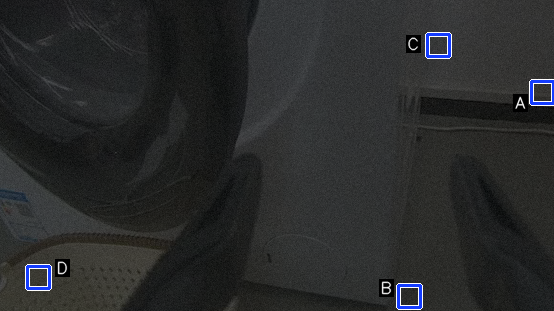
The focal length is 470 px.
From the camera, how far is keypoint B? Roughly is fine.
Somewhere near 670 millimeters.
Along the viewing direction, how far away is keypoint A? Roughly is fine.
Its depth is about 908 millimeters.
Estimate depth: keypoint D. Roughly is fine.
Around 633 millimeters.
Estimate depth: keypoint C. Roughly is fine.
It's 935 millimeters away.
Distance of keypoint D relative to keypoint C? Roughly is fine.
About 798 millimeters, straight-line.
